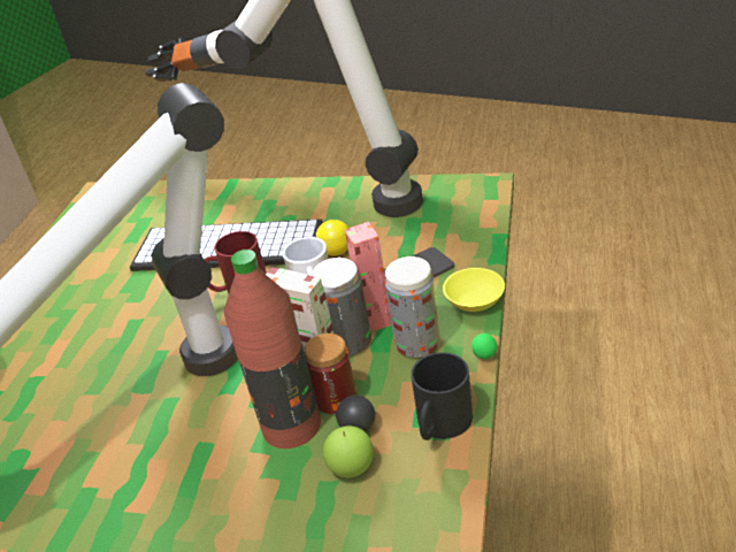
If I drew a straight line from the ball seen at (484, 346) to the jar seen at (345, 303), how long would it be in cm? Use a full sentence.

distance from the ball seen at (484, 346) to the jar seen at (345, 303) is roughly 22 cm

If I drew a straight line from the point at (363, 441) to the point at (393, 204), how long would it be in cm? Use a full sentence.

distance from the point at (363, 441) to the point at (393, 204) is roughly 61 cm

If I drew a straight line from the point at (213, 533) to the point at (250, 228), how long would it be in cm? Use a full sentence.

distance from the point at (213, 533) to the point at (250, 228) is roughly 70 cm

